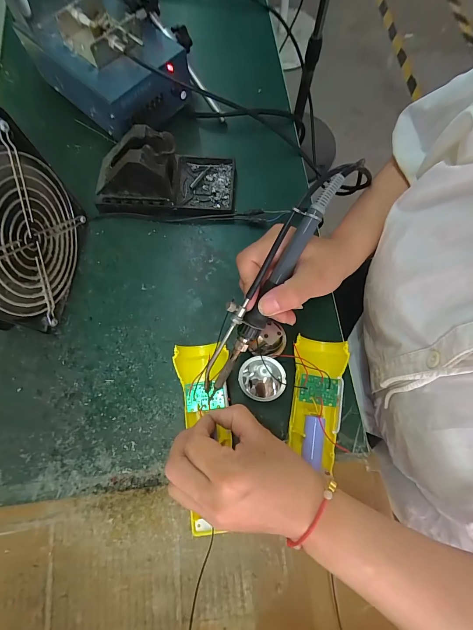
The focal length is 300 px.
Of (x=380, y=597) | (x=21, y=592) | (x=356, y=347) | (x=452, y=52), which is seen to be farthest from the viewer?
(x=452, y=52)

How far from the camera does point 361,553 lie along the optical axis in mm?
192

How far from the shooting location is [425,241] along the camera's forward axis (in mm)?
228

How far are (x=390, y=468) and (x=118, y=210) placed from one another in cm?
43.3

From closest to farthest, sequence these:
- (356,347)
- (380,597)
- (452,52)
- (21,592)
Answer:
(380,597)
(21,592)
(356,347)
(452,52)

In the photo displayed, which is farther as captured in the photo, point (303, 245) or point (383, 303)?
point (383, 303)

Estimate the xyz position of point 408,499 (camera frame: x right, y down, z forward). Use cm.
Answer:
(19.1, 20.6, 33.7)

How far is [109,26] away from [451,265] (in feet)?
1.190

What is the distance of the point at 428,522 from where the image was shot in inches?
12.71

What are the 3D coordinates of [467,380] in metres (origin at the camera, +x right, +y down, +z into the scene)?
(0.151, 0.043, 0.199)

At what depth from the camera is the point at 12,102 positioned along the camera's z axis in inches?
14.47

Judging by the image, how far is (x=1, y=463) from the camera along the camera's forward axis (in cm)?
27.9

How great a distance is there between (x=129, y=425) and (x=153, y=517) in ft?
0.268

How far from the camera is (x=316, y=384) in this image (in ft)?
0.921

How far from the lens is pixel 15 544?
25.6 cm

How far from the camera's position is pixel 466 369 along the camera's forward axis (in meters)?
0.196

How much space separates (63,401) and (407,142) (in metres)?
0.424

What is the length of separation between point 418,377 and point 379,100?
130.9cm

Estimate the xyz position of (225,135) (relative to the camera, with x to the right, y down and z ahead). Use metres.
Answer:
(-0.014, -0.233, 0.393)

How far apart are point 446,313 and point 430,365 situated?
4.0 cm

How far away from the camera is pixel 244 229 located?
1.178 ft

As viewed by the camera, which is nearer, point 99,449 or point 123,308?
point 99,449

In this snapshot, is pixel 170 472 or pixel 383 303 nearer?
pixel 170 472
